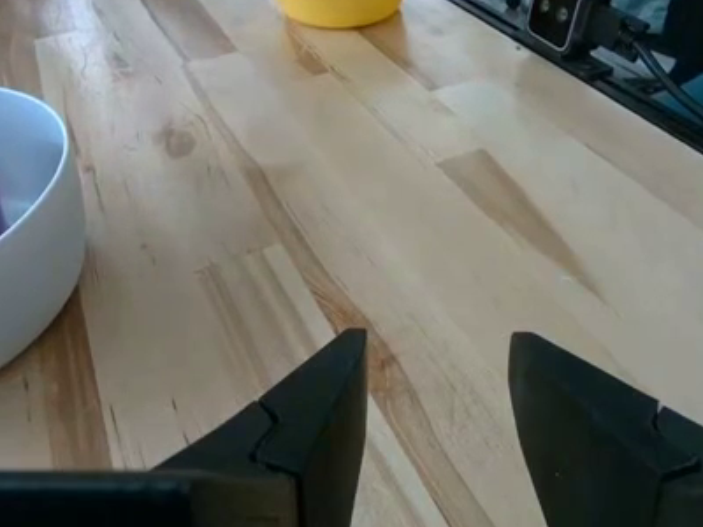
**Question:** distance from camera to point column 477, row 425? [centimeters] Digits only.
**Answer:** 19.8

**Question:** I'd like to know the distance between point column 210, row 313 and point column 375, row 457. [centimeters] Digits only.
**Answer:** 9.5

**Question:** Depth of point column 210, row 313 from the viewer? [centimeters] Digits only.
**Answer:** 24.2

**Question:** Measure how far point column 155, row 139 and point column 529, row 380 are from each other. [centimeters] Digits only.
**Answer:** 30.1

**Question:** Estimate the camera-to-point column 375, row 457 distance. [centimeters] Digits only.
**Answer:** 19.2

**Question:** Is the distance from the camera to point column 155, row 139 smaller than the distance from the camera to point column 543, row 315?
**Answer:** no

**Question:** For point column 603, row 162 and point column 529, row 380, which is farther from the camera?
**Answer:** point column 603, row 162

